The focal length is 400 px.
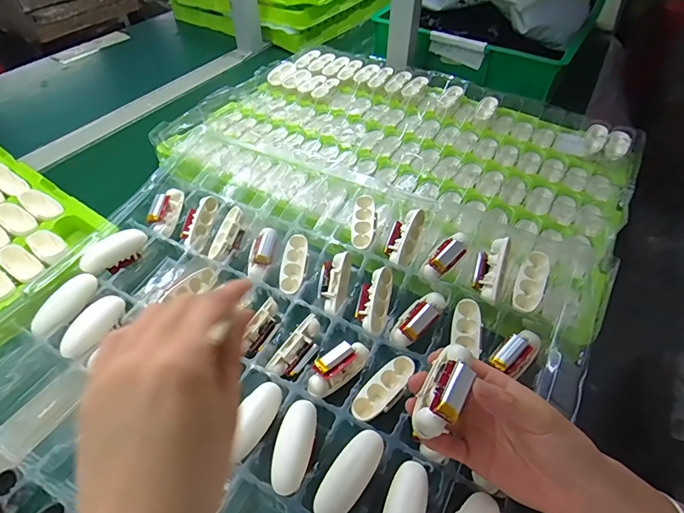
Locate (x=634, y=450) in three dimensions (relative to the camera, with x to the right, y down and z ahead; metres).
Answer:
(0.753, 0.500, 1.026)

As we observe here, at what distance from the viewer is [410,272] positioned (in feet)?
1.221

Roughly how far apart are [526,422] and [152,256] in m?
0.390

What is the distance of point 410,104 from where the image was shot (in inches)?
25.53

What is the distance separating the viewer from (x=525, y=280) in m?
0.355

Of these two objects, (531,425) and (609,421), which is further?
(609,421)

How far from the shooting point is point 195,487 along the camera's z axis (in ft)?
0.490

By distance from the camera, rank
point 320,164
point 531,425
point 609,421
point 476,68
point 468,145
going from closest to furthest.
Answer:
1. point 531,425
2. point 320,164
3. point 468,145
4. point 476,68
5. point 609,421

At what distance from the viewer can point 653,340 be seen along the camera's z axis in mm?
1476

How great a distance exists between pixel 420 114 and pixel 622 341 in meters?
1.391

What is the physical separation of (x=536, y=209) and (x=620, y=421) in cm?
91.9

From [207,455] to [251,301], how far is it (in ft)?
0.787

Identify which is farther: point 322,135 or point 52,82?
point 52,82

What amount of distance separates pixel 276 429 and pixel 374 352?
3.97 inches

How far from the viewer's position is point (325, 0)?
834mm

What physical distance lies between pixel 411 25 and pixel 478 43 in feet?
0.405

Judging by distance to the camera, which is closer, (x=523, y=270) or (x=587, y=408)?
(x=523, y=270)

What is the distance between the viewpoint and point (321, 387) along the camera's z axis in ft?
1.099

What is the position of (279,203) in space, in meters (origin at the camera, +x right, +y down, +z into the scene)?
(-0.075, -0.064, 0.480)

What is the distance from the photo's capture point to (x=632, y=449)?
3.377 ft

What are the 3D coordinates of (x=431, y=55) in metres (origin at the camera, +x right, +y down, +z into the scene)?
(0.173, -0.387, 0.768)

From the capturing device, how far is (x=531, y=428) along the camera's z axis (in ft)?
0.806

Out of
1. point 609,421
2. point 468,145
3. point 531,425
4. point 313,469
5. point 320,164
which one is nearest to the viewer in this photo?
point 531,425
